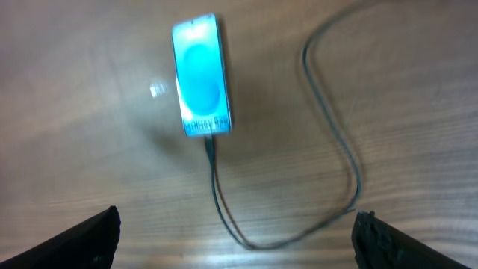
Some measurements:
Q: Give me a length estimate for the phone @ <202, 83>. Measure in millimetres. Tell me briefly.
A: It's about 153 millimeters long.
